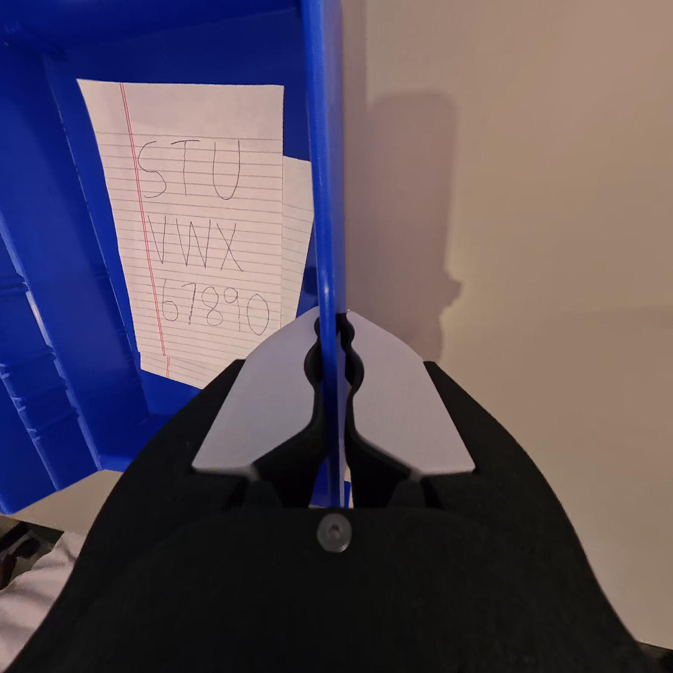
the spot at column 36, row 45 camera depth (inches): 6.1
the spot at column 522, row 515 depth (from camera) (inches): 2.2
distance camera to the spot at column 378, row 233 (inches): 6.8
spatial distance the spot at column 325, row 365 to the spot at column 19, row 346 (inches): 7.7
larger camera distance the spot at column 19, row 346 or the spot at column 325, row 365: spot at column 19, row 346
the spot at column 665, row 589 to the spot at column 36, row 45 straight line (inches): 21.7
